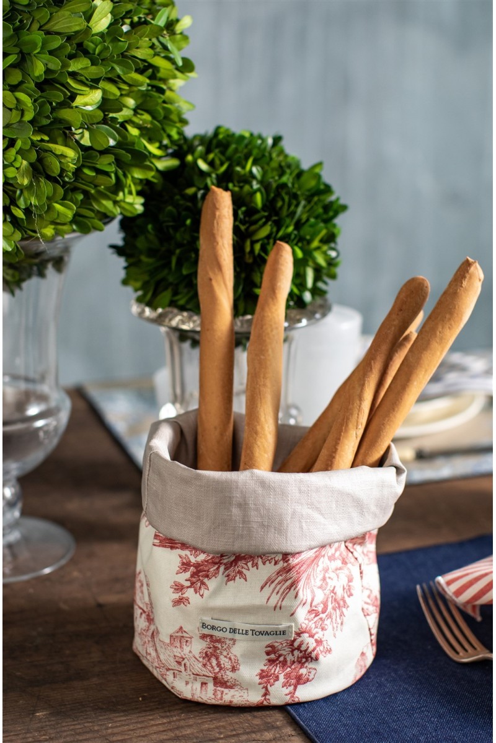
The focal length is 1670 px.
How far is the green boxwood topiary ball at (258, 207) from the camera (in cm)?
112.4
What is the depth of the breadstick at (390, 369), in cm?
101.0
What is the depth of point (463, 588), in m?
1.066
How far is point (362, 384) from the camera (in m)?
1.007
